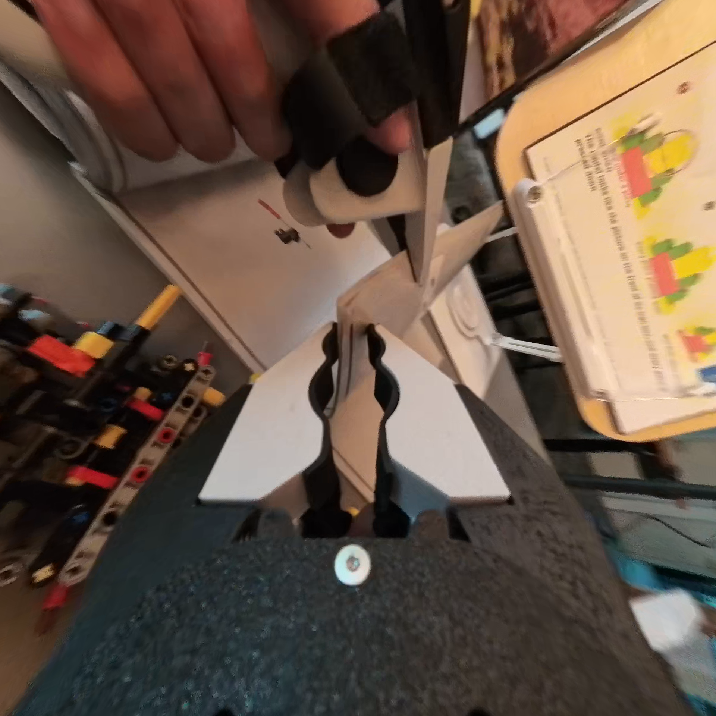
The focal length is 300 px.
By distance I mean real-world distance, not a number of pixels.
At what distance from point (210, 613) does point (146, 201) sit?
19.0 centimetres

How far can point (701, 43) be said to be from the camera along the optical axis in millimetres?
206

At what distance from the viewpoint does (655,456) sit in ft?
4.82

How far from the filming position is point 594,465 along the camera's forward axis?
3.66m

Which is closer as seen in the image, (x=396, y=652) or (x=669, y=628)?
(x=396, y=652)

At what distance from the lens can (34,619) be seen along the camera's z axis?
10.9cm

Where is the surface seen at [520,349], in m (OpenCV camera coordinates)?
(0.209, -0.011, 0.386)

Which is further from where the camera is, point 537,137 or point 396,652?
point 537,137

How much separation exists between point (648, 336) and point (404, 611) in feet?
1.13

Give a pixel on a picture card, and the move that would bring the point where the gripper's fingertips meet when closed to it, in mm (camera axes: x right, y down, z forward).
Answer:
[619,232], offset (218, -89, 97)

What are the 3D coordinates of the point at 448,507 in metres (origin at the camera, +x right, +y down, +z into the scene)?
(0.019, 0.031, 0.063)

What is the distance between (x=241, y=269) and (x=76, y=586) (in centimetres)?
16.7

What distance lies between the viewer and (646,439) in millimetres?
301

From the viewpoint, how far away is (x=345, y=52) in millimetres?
80

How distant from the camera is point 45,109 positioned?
0.430 ft

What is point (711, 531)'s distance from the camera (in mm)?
3605

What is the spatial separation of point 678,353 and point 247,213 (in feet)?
1.24

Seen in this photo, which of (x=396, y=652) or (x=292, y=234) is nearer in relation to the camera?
(x=396, y=652)
